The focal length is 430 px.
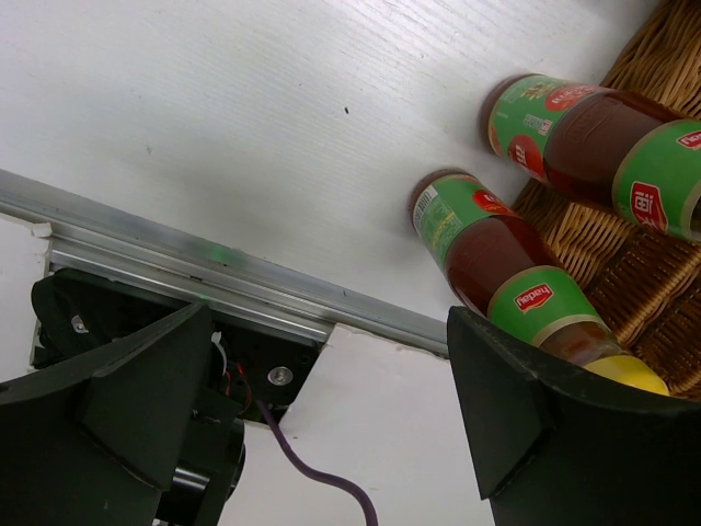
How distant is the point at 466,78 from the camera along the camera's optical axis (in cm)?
26.1

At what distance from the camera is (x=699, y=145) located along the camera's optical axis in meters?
0.144

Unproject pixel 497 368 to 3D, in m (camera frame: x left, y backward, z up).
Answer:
(-0.036, -0.100, -0.024)

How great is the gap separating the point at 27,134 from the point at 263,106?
140 mm

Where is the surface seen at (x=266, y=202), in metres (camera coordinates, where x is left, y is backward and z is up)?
(0.050, -0.287, 0.043)

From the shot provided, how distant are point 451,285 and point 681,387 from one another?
0.810 ft

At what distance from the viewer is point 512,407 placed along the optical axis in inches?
3.59

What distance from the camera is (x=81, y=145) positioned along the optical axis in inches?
10.12

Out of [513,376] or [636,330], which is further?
[636,330]

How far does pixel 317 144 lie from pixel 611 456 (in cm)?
24.3

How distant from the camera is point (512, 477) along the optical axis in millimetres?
92

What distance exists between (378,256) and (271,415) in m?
0.177

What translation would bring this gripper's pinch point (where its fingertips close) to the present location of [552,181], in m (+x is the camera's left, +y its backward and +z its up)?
(-0.107, -0.058, 0.058)

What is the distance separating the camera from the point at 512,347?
0.101 metres

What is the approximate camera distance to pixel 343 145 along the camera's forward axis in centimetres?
27.3

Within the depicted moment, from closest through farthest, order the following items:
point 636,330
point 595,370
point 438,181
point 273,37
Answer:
point 595,370 < point 273,37 < point 438,181 < point 636,330

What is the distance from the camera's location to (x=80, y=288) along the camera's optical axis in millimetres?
298

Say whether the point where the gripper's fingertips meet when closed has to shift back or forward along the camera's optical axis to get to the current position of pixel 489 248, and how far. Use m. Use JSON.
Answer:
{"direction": "forward", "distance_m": 0.053}

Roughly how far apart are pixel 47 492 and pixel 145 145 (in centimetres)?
23.1

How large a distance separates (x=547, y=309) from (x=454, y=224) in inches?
3.09

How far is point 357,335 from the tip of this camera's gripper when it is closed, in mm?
201

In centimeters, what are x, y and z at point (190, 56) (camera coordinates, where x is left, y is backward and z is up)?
(8.6, -24.0, 11.8)

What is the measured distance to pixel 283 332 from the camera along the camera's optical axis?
1.122 ft

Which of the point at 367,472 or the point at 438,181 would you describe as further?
the point at 367,472

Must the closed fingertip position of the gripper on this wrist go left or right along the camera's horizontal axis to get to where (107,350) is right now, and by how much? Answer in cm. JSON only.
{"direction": "left", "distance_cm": 5.0}

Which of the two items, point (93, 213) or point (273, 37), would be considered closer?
point (273, 37)

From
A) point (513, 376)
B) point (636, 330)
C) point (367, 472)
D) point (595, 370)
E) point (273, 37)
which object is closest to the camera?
point (513, 376)
